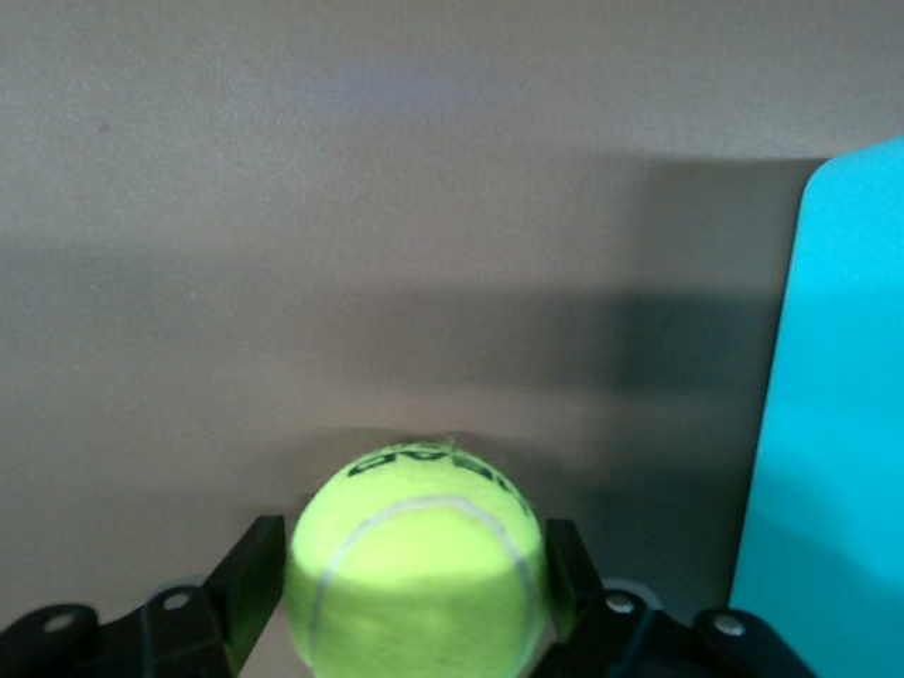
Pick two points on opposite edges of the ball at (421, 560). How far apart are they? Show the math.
Real span ≈ 6.3 cm
Endpoints: (287, 560), (545, 560)
Apparent span = 545 - 287 = 258 px
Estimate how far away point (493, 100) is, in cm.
14.9
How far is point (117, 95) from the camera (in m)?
0.141
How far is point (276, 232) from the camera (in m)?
0.151
